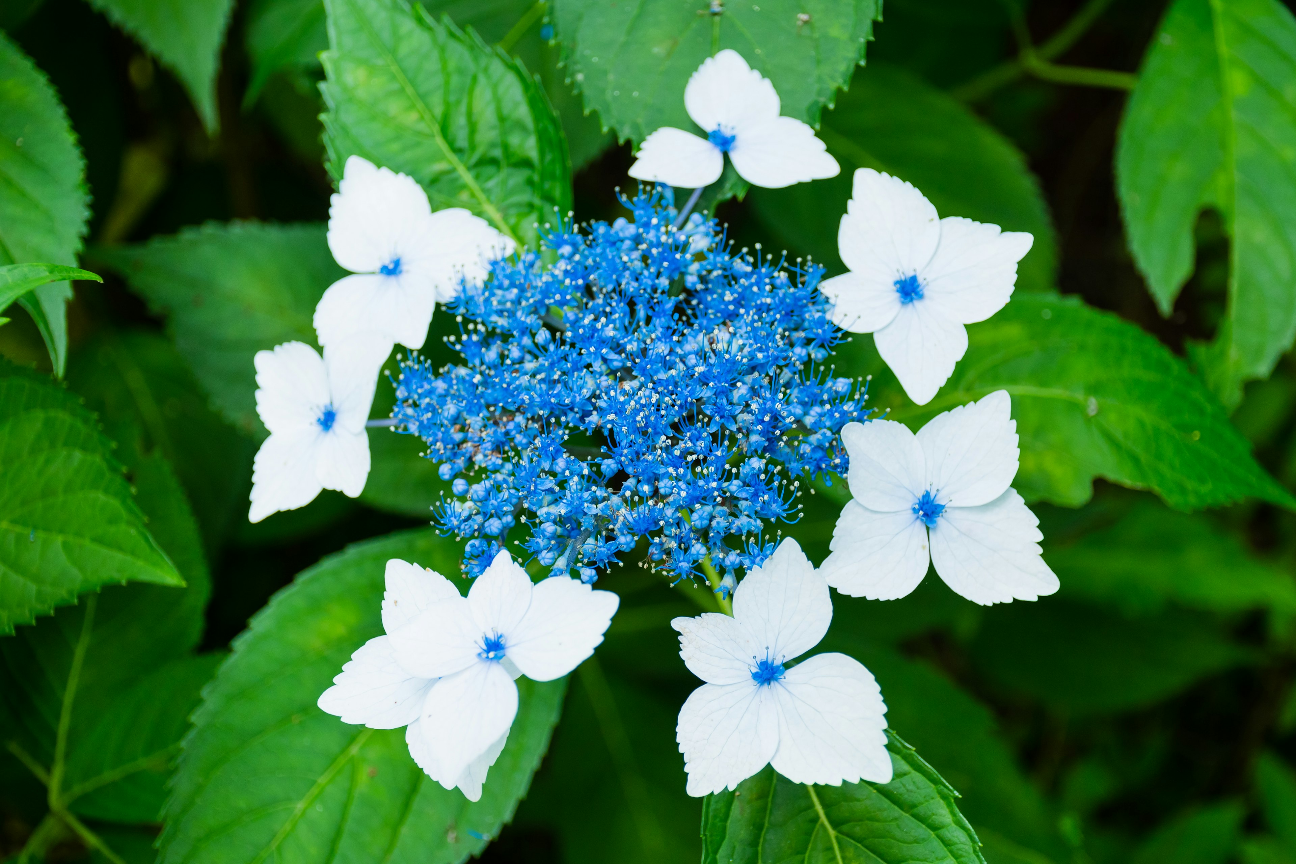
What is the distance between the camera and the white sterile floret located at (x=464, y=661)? 18.3 centimeters.
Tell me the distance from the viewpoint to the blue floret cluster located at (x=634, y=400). 19.6 centimeters.
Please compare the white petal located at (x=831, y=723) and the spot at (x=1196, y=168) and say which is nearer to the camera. The white petal located at (x=831, y=723).
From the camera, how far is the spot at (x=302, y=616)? 23.1 centimeters.
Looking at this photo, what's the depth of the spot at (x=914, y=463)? 19.3 centimeters.
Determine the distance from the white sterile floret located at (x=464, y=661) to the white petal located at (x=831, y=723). 4.9 centimeters.
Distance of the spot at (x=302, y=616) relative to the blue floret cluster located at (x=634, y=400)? 7.3 centimeters.
